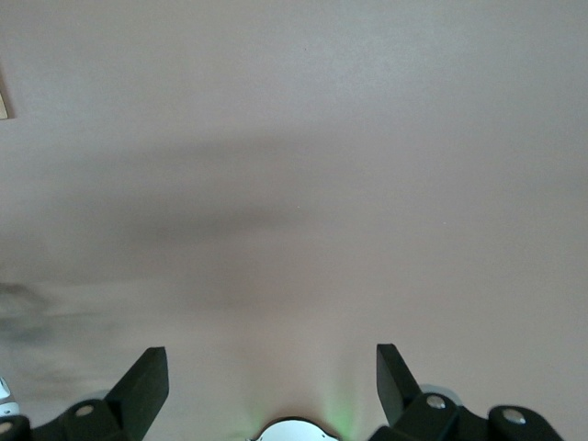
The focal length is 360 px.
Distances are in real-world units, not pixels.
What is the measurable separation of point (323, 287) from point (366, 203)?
6.29 inches

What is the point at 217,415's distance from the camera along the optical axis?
0.703 metres

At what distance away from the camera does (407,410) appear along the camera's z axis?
0.105 meters

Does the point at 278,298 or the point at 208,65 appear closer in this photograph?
the point at 208,65

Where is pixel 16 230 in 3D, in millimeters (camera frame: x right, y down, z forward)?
(-461, 13, 579)

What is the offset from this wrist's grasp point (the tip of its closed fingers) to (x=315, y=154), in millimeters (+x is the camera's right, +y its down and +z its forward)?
(39, -160, 366)

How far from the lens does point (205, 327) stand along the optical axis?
0.634 metres

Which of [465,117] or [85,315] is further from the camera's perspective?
[85,315]

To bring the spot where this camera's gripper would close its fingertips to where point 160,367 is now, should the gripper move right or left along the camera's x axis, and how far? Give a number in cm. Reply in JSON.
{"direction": "left", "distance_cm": 4.4}

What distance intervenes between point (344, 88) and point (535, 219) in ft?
1.190

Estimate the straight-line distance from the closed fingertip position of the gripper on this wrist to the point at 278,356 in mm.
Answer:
522

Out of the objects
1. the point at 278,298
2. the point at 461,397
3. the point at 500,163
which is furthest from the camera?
the point at 461,397

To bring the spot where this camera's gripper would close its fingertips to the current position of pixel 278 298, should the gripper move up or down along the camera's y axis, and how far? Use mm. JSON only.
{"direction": "down", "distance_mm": 71}

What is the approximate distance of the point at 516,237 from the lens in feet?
1.856

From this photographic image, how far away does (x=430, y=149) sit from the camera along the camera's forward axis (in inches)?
20.61

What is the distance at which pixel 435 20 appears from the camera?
46.8 centimetres

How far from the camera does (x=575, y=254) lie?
1.881 feet

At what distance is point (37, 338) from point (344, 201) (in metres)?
0.613

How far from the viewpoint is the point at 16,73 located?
501mm

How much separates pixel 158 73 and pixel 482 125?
18.47 inches

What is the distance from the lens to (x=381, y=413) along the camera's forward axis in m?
0.692

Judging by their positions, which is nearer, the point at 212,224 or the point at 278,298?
the point at 212,224

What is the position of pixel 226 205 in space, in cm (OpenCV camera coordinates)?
(-11.0, -2.6, 55.8)

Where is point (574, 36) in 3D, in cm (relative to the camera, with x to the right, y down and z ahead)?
(37.1, -24.7, 47.1)

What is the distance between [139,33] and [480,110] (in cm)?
48.8

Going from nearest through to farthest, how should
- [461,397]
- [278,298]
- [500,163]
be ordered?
[500,163], [278,298], [461,397]

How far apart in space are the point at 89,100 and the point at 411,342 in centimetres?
65.2
